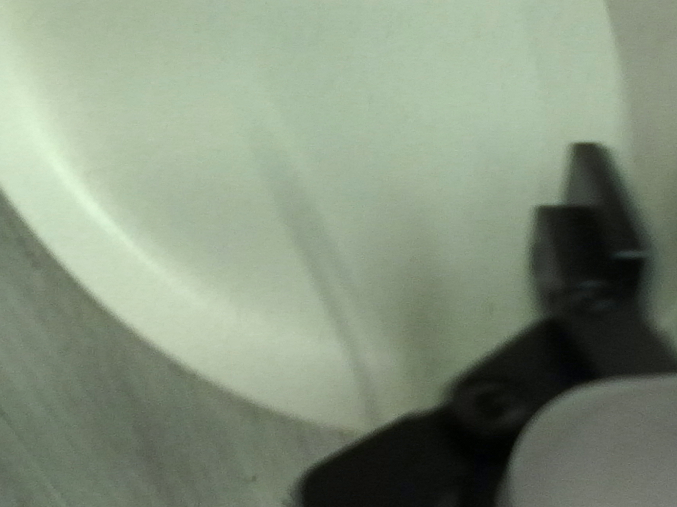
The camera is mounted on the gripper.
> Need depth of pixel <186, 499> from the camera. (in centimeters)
38.9 cm
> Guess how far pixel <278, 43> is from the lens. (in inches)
8.7 in
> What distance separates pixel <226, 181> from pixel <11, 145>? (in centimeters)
8.1 cm
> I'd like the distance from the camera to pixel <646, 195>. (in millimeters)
186 mm
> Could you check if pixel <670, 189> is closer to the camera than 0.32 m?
yep
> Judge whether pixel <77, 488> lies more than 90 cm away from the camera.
nope
